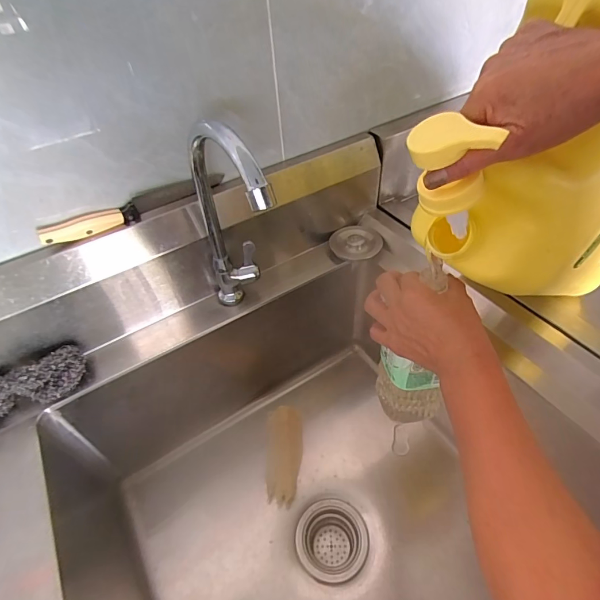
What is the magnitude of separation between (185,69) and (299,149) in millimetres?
194

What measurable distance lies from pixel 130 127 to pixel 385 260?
411mm

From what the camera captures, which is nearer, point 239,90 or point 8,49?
point 8,49

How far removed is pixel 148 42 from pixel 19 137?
16.3 centimetres

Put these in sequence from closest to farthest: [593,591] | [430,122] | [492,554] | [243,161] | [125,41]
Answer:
[593,591], [492,554], [430,122], [243,161], [125,41]

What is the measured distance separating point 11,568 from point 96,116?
45.0 centimetres

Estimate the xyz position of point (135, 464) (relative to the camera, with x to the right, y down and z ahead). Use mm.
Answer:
(-271, 270, 625)

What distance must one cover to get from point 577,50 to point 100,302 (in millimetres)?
518

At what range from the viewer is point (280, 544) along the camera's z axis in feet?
1.889

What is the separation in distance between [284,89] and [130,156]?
21.7 cm

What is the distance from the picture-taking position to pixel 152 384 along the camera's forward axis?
1.803ft

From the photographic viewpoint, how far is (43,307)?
1.470 ft

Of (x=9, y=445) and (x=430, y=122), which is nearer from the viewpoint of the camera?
(x=430, y=122)

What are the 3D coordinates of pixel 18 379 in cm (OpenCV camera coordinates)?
(-32.7, 9.2, 44.0)

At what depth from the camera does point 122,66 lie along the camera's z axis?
39.1 cm

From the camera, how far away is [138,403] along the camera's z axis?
556 mm

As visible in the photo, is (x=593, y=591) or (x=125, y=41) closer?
(x=593, y=591)

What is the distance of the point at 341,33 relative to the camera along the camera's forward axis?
1.649ft

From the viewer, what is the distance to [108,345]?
0.528 m

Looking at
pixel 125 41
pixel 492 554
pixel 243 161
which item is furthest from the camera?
pixel 125 41

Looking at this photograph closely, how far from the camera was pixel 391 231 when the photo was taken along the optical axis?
0.651 meters

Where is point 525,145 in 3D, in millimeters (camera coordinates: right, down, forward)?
(147, -101, 248)

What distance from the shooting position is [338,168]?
0.587m
